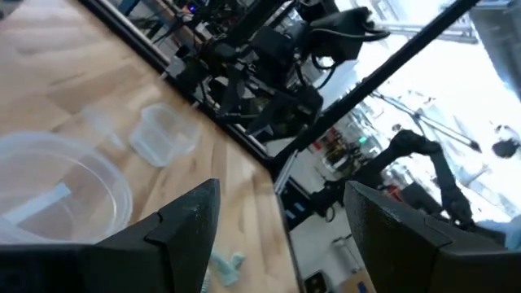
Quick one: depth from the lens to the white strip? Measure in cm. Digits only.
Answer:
23.6
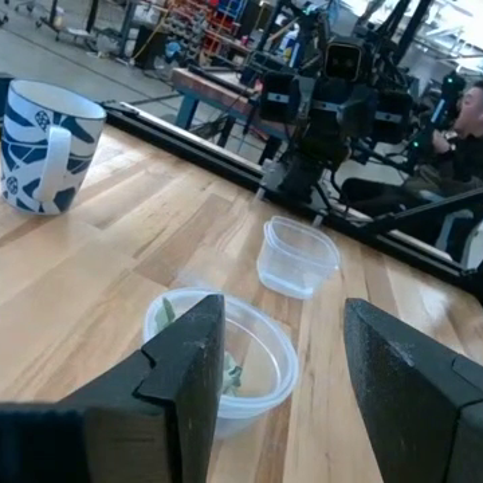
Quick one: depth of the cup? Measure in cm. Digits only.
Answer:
37.9
